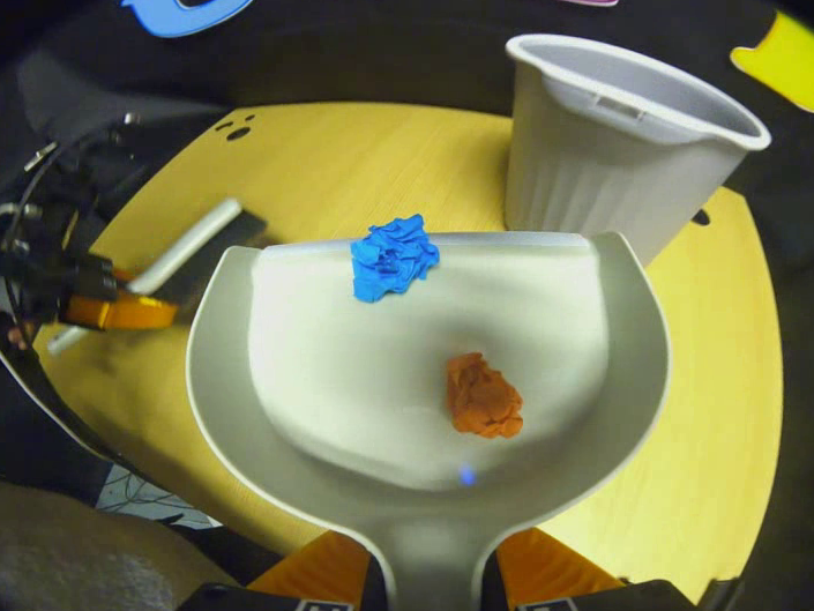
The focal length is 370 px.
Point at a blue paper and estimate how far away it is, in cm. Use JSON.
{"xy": [397, 255], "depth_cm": 17.6}
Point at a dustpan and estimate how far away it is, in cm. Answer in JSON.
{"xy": [315, 367], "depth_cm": 17.4}
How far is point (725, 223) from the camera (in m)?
0.41
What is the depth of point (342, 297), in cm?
18.5
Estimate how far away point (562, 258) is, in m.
0.18
